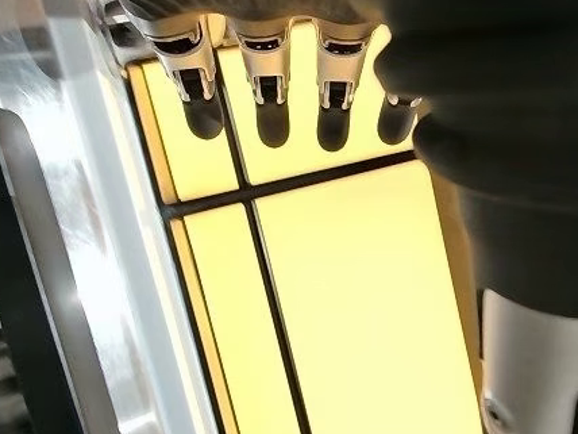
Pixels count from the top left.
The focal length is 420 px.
(1) Give me the range from the camera to the spot at (x=401, y=89).
Solution: 61 millimetres
(2) Which one's further back, the spot at (x=147, y=15) or the spot at (x=93, y=185)?
Solution: the spot at (x=93, y=185)
(3) between the spot at (x=68, y=18) and the spot at (x=521, y=123) which is further from camera
Solution: the spot at (x=68, y=18)
(4) What is the distance between the camera and the spot at (x=18, y=37)?
Solution: 165 millimetres
(5) Camera distance of the spot at (x=546, y=8)?
Solution: 43 millimetres
(6) how far is it the spot at (x=521, y=123) to the spot at (x=147, y=15)
Solution: 82 millimetres
(7) I'm wondering how far the spot at (x=93, y=185) is from the spot at (x=546, y=8).
Solution: 145 millimetres
